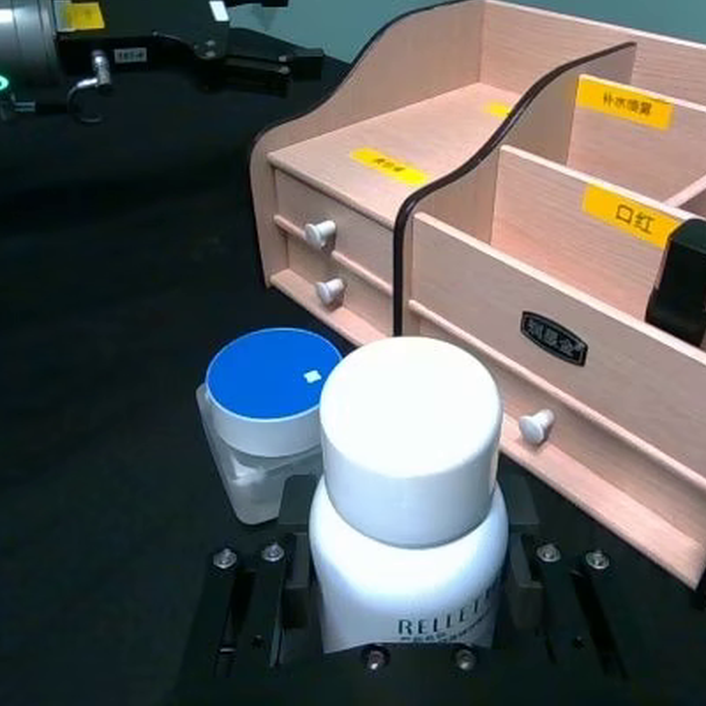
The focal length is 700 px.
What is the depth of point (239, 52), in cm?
39.9
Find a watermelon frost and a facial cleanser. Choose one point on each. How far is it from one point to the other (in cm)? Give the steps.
Watermelon frost: pixel (269, 383), depth: about 26.6 cm
Facial cleanser: pixel (410, 442), depth: about 12.3 cm
Difference across the image: about 4.7 cm
Depth difference = 26.6 - 12.3 = 14.3 cm
Distance = sqrt(difference across the image^2 + depth difference^2) = sqrt(4.7^2 + 14.3^2) = 15.1 cm
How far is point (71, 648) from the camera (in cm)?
24.1
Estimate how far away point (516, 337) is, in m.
0.282
